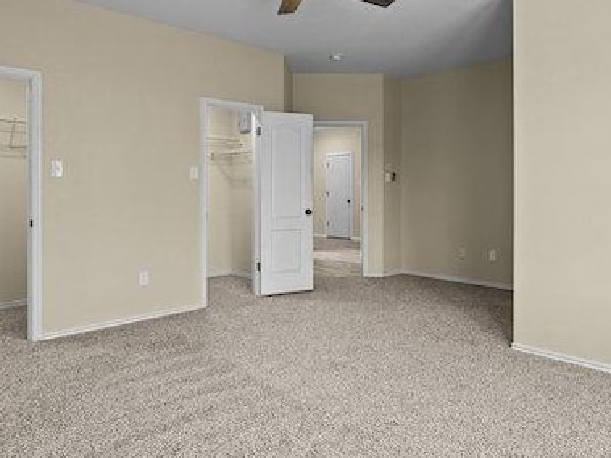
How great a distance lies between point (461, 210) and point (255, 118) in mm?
2773

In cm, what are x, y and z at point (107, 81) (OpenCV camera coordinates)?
(-166, -127, 443)

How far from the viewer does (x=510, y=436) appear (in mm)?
2332

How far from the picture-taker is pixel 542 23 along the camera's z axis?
3.20m

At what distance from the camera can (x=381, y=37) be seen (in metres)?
4.81

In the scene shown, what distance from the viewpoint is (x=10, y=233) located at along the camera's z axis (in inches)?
216

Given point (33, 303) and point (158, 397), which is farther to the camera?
point (33, 303)

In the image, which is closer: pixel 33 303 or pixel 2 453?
pixel 2 453

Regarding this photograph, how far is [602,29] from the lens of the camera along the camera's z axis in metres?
2.90

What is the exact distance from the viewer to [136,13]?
4.43 m

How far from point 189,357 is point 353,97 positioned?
4.03 m

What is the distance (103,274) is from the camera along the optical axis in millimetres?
4531

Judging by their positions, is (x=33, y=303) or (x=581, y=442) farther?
(x=33, y=303)

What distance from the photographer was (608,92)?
2905 millimetres

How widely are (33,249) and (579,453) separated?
395 centimetres

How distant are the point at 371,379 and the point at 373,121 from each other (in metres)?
4.08

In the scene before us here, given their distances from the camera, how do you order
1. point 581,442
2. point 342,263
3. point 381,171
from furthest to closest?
point 342,263 > point 381,171 > point 581,442

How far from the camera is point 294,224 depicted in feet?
18.6

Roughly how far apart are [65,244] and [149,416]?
2.07 m

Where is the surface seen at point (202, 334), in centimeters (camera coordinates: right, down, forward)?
(-80, 84, 424)

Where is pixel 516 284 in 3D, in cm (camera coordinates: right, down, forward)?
(157, 41, 353)

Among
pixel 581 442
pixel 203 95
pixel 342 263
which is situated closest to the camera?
pixel 581 442

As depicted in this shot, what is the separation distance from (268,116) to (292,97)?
1.19 metres
